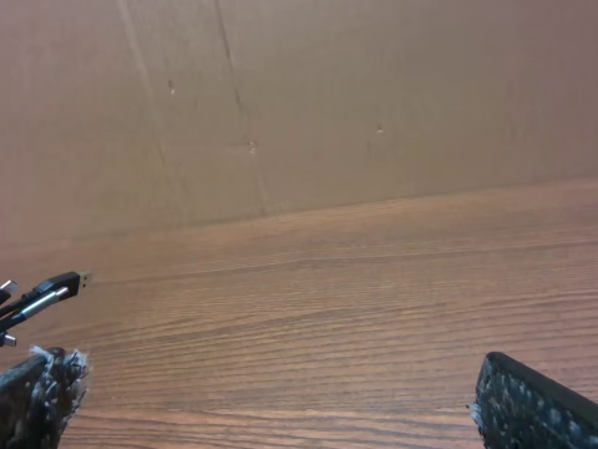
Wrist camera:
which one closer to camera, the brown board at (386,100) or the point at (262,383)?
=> The point at (262,383)
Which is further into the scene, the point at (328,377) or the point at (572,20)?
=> The point at (572,20)
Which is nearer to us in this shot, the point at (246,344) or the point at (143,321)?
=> The point at (246,344)
